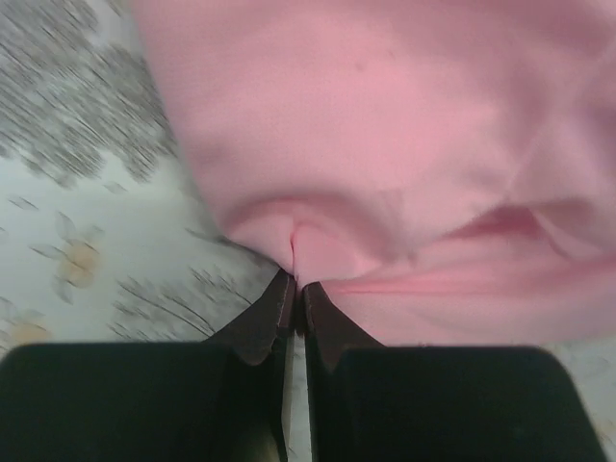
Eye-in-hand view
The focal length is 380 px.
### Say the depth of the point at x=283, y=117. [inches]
4.6 in

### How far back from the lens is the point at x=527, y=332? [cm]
16.9 cm

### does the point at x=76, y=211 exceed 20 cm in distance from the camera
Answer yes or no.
No

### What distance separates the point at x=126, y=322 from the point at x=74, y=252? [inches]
1.3 in

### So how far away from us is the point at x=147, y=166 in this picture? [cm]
14.5 cm

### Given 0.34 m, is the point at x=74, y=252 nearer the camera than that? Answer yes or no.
Yes

